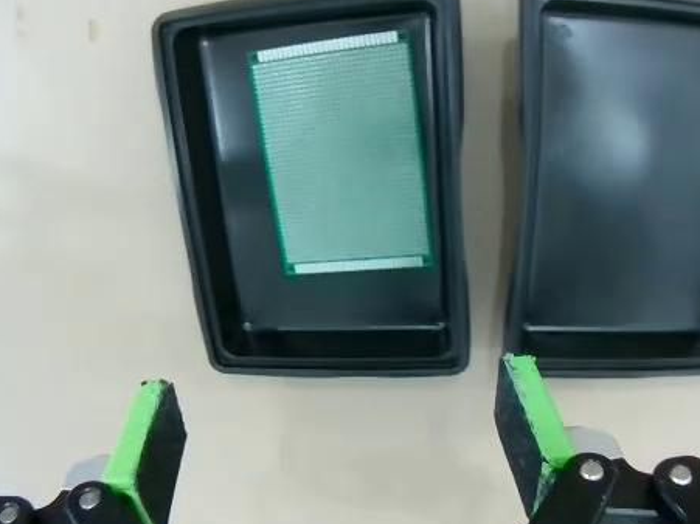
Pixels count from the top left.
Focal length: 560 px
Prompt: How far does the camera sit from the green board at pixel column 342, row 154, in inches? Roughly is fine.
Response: Estimated at 11 inches.

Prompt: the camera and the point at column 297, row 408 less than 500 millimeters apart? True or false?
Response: true

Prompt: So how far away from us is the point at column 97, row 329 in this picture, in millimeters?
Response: 345 millimeters, roughly.

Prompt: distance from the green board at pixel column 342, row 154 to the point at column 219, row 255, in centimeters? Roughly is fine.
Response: My estimate is 8 centimeters.

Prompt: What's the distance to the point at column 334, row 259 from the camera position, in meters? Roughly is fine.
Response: It's roughly 0.30 meters from the lens.

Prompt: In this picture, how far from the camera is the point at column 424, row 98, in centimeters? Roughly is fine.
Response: That's 26 centimeters.

